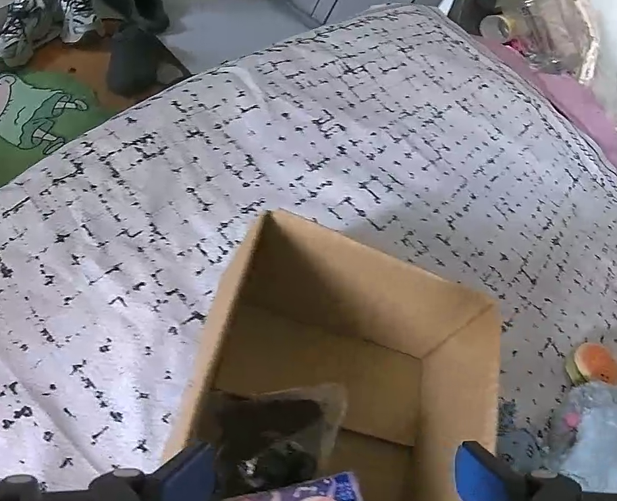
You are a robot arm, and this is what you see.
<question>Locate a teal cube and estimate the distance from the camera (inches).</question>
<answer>I don't see the teal cube anywhere in the frame.</answer>
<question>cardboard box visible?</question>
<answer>Yes</answer>
